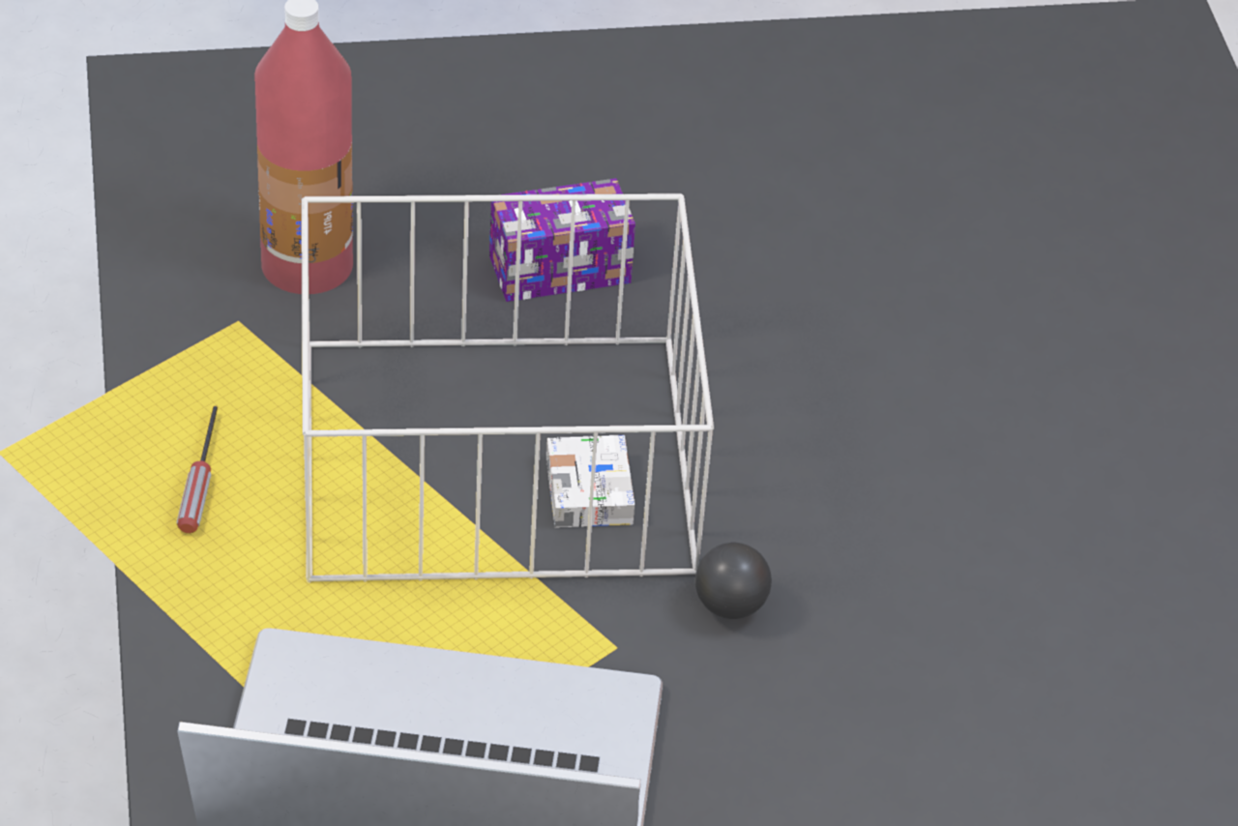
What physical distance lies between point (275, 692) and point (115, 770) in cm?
82.9

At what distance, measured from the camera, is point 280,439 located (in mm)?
2962

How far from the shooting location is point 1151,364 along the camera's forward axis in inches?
121.81

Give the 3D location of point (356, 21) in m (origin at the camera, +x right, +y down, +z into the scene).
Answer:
(-0.360, -0.536, 4.451)

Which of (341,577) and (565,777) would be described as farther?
(341,577)

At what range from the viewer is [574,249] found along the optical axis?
308.4 cm

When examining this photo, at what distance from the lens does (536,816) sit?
2.486 meters

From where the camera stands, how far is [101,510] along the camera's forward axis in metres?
2.888

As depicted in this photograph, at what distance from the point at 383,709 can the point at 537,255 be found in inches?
21.39

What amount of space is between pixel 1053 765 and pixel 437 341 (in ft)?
2.372

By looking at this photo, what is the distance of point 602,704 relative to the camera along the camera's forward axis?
107.98 inches

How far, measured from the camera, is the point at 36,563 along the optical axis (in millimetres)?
3715

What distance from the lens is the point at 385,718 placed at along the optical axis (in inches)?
107.08

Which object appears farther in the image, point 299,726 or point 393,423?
point 393,423

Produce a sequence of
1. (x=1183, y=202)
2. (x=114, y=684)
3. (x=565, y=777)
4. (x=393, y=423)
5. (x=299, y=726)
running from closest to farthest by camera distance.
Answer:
(x=565, y=777) < (x=299, y=726) < (x=393, y=423) < (x=1183, y=202) < (x=114, y=684)

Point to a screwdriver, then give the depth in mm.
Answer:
(196, 486), 2887 mm

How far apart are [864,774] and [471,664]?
0.346 m

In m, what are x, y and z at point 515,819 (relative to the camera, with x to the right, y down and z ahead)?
(-0.079, 0.313, 2.496)

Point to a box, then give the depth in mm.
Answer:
[554,241], 3069 mm
